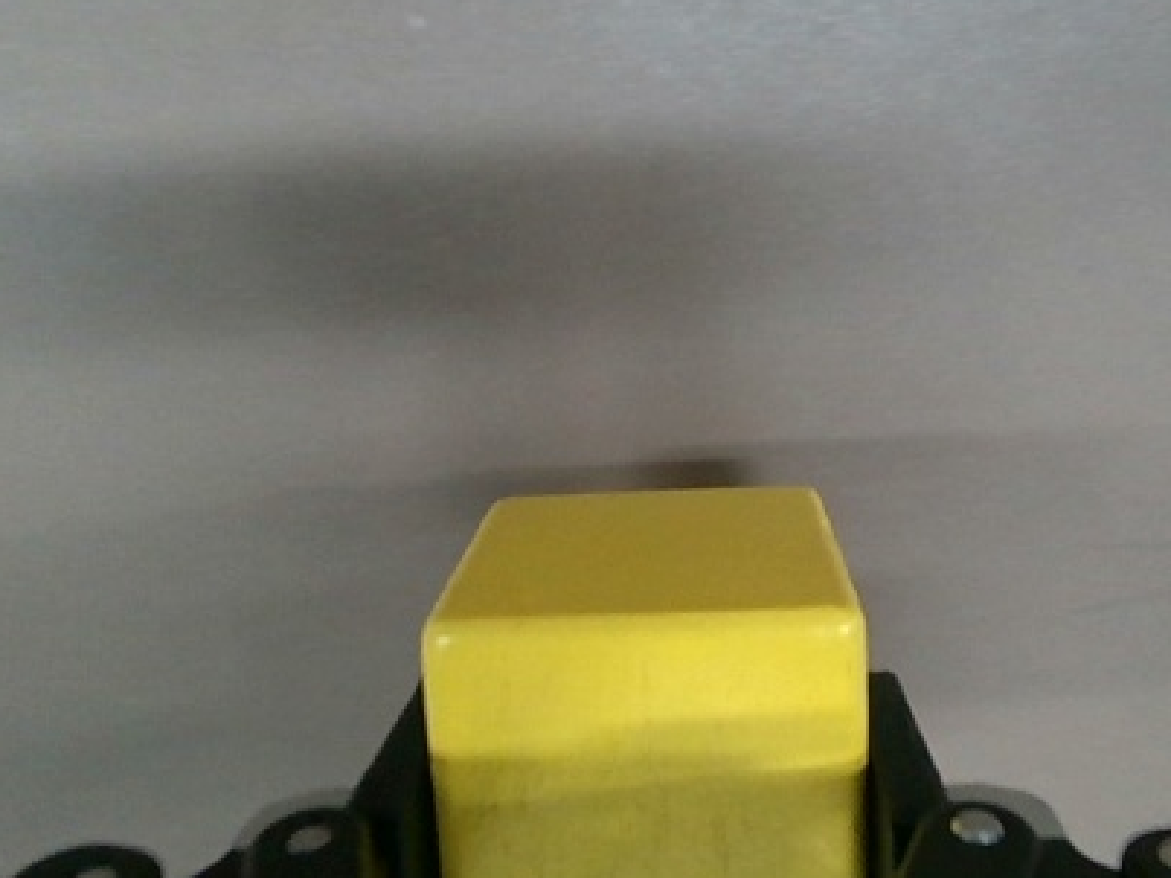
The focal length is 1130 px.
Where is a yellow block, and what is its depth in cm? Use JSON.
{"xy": [643, 658], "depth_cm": 12.1}
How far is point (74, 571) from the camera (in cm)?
19.1
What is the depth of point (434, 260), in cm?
18.4
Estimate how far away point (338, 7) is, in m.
0.175
